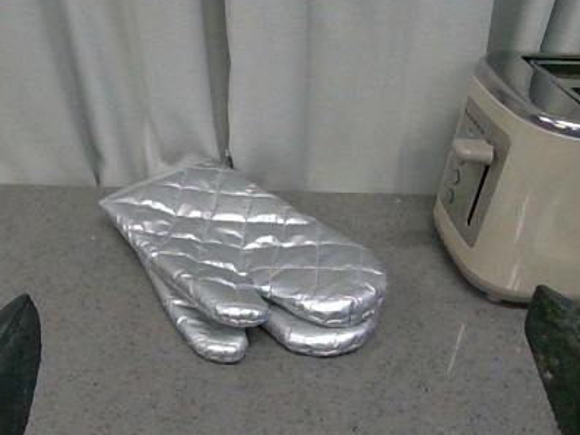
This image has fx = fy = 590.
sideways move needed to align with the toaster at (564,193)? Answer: 0.254 meters right, approximately.
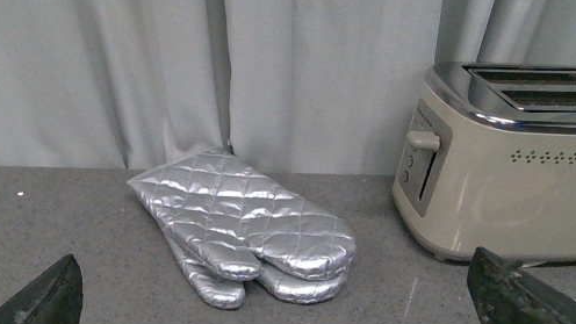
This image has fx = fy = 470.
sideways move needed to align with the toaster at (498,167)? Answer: 0.251 meters right, approximately.
